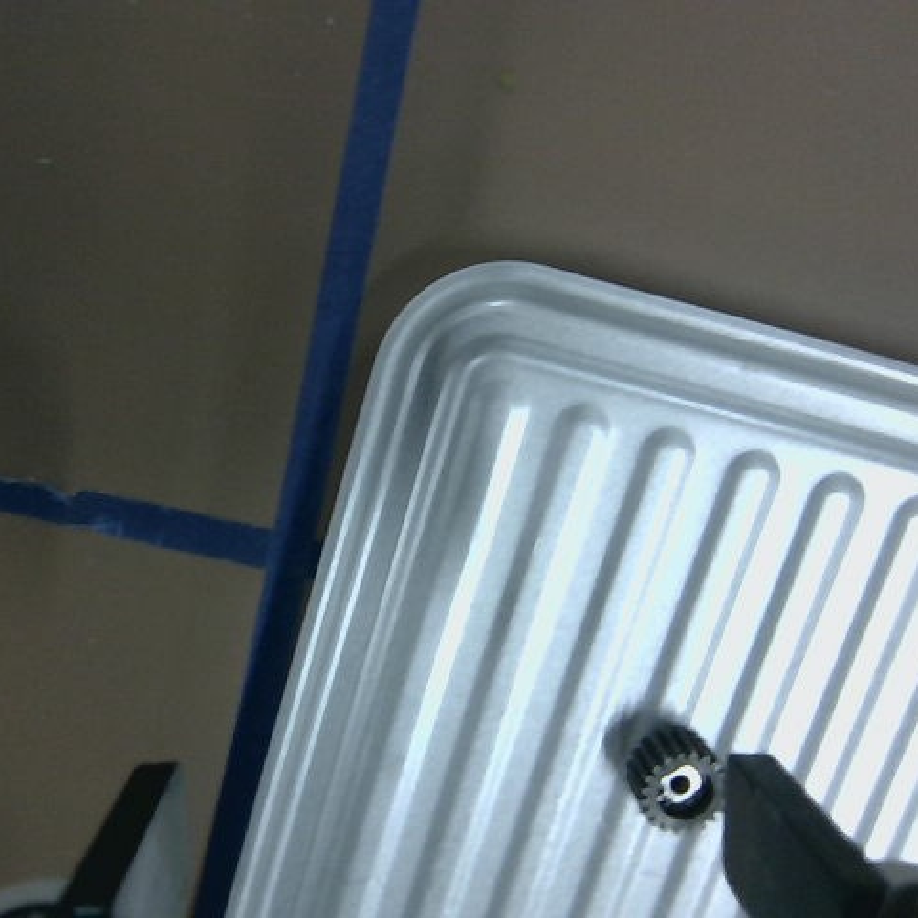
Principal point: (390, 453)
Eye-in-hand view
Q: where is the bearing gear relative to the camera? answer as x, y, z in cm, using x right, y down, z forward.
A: 6.6, 7.4, 20.4
